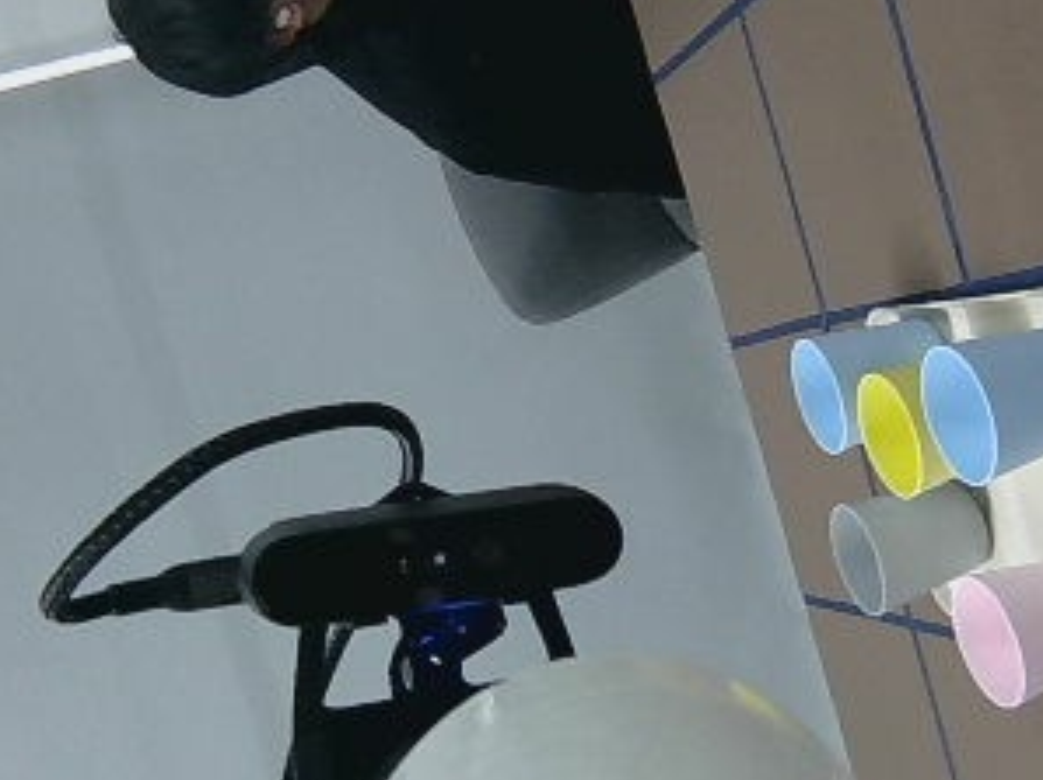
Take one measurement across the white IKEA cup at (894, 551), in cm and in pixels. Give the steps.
Real span ~ 9.9 cm
Opposite edges: (838, 564), (988, 530)
Span in pixels = sqrt((988 - 838)**2 + (564 - 530)**2) = 154 px
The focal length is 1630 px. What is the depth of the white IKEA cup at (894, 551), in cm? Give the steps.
Depth = focal length * real span / span in pixels = 1630 * 9.9 / 154 = 104.8 cm
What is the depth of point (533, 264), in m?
2.16
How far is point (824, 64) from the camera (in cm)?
107.6
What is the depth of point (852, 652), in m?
1.37
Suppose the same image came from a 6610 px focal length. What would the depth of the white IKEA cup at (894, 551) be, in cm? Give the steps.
Depth = focal length * real span / span in pixels = 6610 * 9.9 / 154 = 424.9 cm
